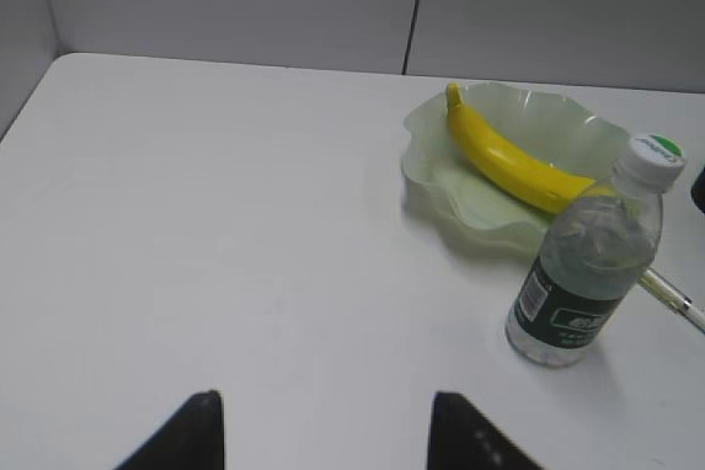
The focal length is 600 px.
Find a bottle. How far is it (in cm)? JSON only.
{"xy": [599, 245], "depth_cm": 35.2}
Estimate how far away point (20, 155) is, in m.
0.55
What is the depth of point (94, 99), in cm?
62.7
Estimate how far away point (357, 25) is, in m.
0.66
